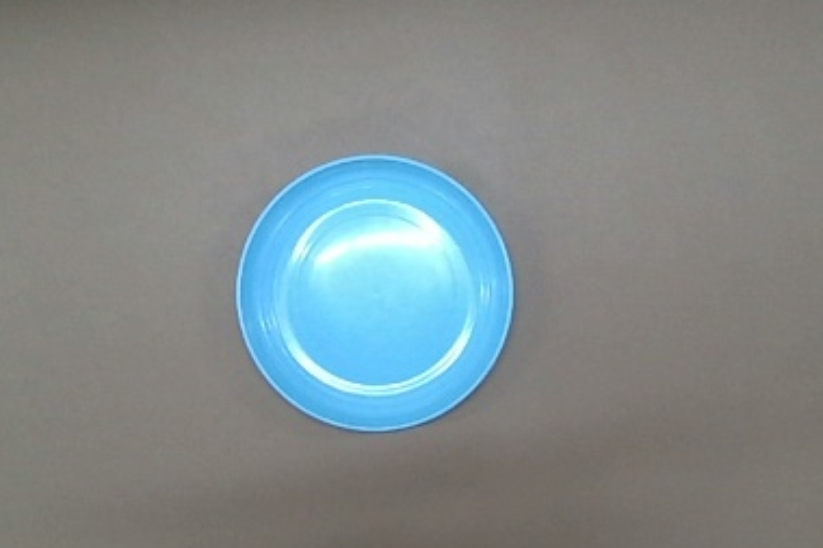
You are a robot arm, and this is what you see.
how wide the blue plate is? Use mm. 197 mm
